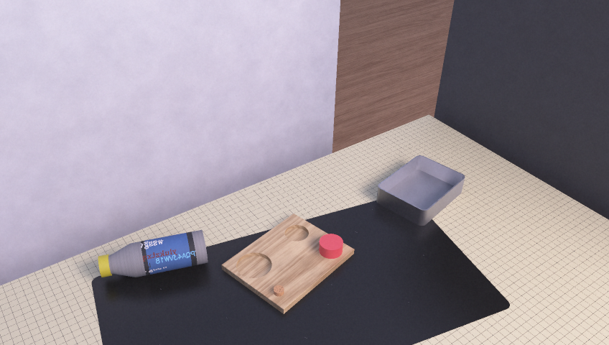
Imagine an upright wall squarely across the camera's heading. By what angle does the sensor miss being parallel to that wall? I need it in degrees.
36
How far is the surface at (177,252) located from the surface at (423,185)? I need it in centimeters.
43.7
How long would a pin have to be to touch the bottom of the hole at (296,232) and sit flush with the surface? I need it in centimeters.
0.7
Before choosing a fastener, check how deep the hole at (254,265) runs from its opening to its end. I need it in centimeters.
0.7
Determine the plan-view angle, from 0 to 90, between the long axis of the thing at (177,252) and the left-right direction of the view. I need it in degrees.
17
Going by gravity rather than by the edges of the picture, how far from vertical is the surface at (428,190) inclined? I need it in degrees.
90
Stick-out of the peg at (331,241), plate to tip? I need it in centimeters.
1.7
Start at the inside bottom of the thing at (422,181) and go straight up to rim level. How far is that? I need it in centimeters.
3.0
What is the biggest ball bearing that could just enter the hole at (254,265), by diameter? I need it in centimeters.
5.1
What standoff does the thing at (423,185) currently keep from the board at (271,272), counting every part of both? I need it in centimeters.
12.0
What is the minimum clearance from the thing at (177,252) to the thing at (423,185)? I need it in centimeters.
29.4
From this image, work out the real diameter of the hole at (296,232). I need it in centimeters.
3.7
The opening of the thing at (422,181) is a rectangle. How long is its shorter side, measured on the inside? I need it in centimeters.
9.1
